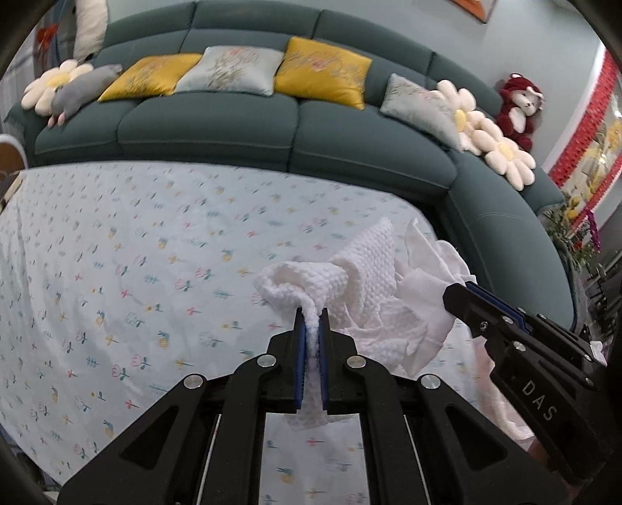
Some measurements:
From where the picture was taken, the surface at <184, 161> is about 0.723 m away.
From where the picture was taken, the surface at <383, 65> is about 0.975 m away.
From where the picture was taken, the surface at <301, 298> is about 0.111 m away.
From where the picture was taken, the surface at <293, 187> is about 0.416 m away.
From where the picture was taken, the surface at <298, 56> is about 0.829 m away.
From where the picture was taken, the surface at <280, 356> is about 0.084 m away.
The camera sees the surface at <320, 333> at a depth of 0.099 m.
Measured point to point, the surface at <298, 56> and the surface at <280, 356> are 1.201 m apart.
